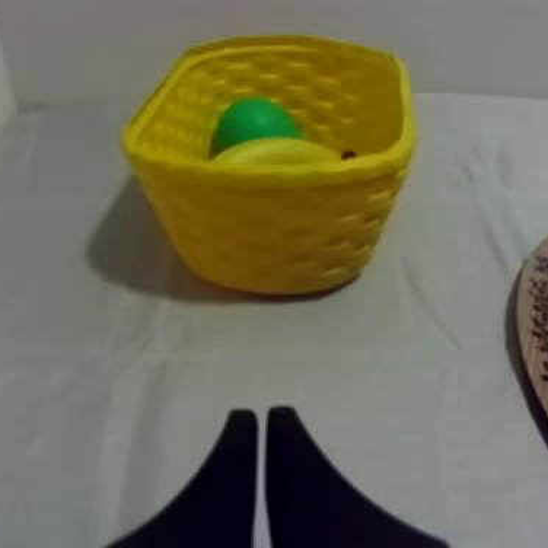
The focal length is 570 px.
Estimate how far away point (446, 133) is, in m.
0.543
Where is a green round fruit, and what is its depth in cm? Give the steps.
Position in the image: (255, 118)
Edges: (215, 129), (288, 115)
Span in the image = √((288 - 215)² + (129 - 115)²) = 74 px
Real span ≈ 6.3 cm
Depth = focal length × real span / span in the image = 570 × 6.3 / 74 = 48.5 cm
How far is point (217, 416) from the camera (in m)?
0.312
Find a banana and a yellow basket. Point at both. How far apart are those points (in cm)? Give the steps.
Banana: pixel (283, 150), depth ≈ 42.3 cm
Yellow basket: pixel (273, 228), depth ≈ 32.6 cm
Offset across the image ≈ 6.9 cm
Depth offset = 42.3 - 32.6 = 9.7 cm
Total distance = √(offset across the image² + depth offset²) = √(6.9² + 9.7²) = 11.9 cm
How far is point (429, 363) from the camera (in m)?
0.328
